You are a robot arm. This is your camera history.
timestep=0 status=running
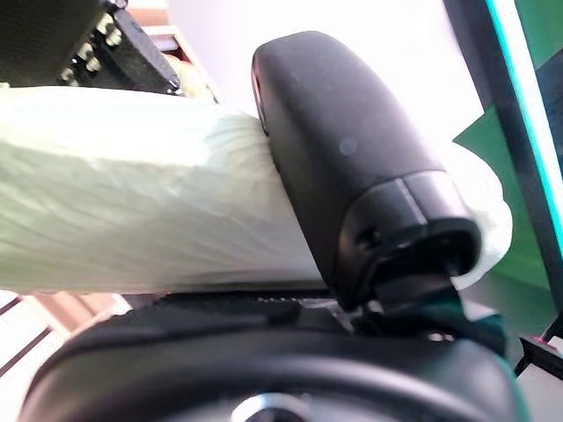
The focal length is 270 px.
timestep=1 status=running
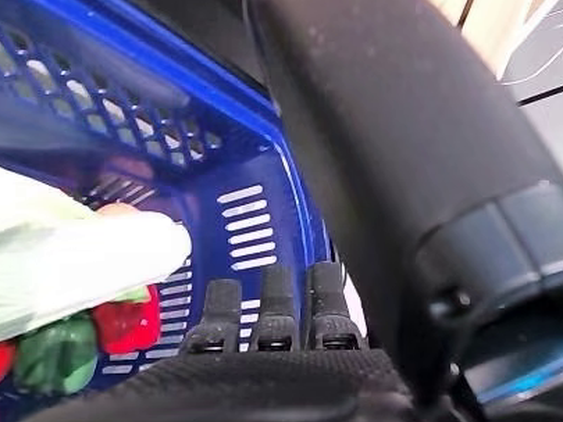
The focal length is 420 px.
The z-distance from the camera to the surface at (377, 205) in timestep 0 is 54 mm.
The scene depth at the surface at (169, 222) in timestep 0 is 80 mm.
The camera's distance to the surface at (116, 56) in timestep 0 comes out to 136 mm.
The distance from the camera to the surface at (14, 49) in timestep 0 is 128 mm.
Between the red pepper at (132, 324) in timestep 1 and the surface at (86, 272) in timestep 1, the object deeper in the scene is the red pepper at (132, 324) in timestep 1.
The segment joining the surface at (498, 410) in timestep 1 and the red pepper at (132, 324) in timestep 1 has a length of 397 mm.
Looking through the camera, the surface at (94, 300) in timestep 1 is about 338 mm away.
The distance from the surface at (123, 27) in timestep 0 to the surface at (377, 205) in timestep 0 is 150 mm.
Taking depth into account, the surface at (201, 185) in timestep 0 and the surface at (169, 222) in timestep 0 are 15 mm apart.
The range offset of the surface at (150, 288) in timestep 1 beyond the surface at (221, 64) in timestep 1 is 63 mm.
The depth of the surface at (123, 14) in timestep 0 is 132 mm.
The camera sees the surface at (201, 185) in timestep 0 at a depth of 78 mm.
